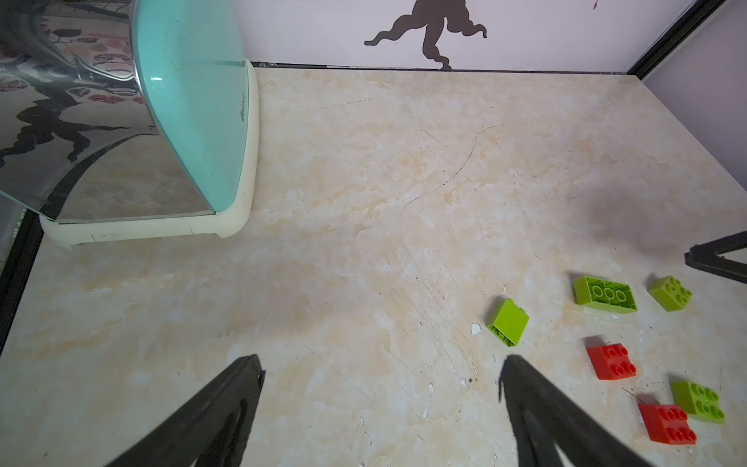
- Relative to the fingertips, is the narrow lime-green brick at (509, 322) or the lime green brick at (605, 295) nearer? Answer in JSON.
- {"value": "narrow lime-green brick"}
